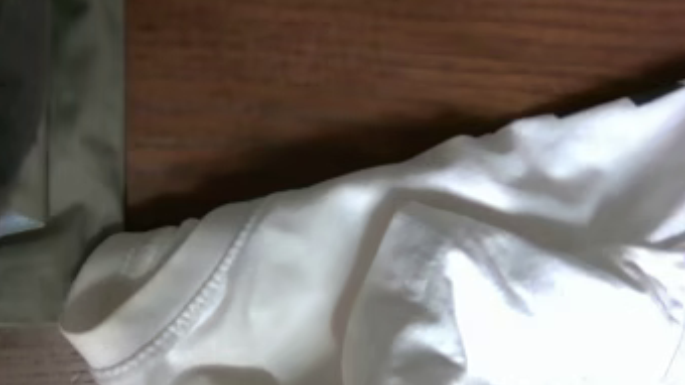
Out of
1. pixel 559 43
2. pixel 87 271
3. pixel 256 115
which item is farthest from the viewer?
pixel 559 43

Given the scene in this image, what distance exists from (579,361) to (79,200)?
0.551 feet

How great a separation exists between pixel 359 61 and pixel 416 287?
0.084 metres

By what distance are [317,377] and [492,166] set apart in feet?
0.299

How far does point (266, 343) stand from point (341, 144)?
76 mm

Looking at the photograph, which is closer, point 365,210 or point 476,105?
point 365,210

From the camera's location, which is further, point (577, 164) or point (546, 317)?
point (577, 164)

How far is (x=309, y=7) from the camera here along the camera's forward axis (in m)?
0.229

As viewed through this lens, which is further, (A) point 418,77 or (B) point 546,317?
(A) point 418,77

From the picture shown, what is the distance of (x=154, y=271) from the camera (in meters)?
0.197

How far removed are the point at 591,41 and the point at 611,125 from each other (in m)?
0.034

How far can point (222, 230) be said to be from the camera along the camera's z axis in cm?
20.3

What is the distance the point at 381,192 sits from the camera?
215 mm

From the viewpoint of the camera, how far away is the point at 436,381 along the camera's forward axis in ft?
0.611

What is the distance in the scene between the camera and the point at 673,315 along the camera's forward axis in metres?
0.219

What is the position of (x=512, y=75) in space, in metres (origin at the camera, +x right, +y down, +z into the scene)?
(0.060, -0.041, 0.249)

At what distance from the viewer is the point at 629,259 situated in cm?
22.0

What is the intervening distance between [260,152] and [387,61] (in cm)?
5.5

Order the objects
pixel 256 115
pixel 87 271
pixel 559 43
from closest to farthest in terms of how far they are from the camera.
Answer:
pixel 87 271 → pixel 256 115 → pixel 559 43

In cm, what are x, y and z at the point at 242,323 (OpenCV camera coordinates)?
(-3.2, 4.2, 20.3)

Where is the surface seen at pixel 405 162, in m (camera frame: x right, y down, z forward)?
(0.021, -0.010, 0.226)

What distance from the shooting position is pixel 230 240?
0.663 feet

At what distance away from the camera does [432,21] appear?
0.787 ft
